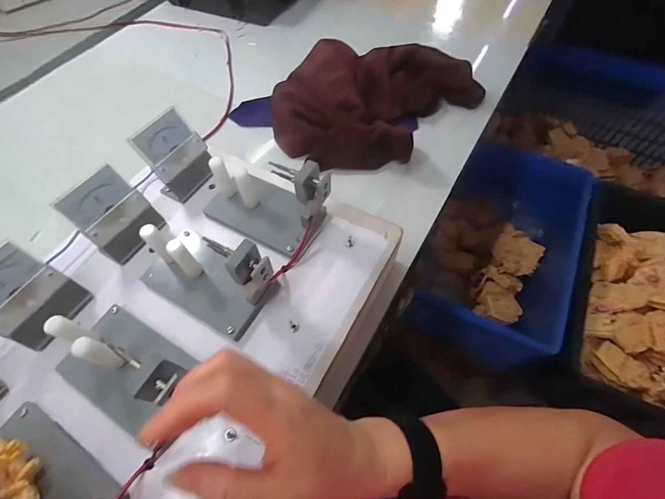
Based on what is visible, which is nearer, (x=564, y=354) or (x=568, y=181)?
(x=564, y=354)

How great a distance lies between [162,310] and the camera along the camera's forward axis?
1.009 feet

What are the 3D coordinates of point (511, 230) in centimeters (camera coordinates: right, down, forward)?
(52.2, -5.6, 99.5)

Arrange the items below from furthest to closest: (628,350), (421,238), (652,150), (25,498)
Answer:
(652,150)
(628,350)
(421,238)
(25,498)

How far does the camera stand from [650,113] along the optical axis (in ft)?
4.270

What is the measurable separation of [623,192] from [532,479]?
0.829 m

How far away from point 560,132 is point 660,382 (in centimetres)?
104.7

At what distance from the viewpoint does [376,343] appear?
37.3 centimetres

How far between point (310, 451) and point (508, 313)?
805 mm

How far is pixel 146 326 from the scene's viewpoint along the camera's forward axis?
0.298 metres

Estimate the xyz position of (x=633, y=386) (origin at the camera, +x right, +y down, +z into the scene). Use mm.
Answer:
(594, 272, 683)

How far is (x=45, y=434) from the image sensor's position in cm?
24.9

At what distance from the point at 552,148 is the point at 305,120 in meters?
1.251

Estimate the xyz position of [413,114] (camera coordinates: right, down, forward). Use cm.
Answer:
(12.8, -21.3, 52.8)

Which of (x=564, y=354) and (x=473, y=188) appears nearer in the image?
(x=564, y=354)

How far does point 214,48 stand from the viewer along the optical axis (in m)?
0.646

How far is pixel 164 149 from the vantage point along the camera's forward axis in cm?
34.3

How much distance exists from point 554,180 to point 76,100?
3.724ft

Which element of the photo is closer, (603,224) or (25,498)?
(25,498)

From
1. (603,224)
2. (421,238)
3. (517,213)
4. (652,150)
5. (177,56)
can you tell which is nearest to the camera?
(421,238)

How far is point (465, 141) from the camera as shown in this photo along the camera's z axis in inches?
20.54

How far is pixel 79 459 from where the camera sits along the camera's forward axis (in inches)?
9.65

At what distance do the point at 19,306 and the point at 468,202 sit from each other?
1073 millimetres
